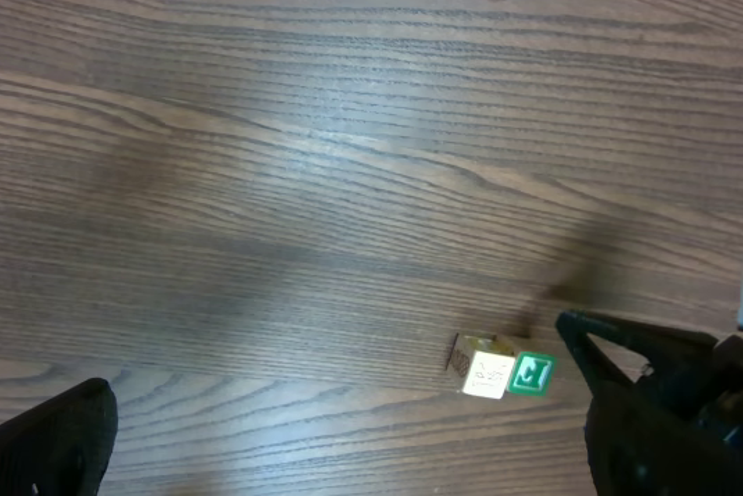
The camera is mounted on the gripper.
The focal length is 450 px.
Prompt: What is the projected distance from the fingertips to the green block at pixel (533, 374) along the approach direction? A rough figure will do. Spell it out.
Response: sixteen centimetres

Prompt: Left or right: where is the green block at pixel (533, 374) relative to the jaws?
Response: right

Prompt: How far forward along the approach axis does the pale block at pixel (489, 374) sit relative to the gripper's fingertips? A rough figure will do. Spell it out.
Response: sixteen centimetres

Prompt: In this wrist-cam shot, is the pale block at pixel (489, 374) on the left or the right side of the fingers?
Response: right

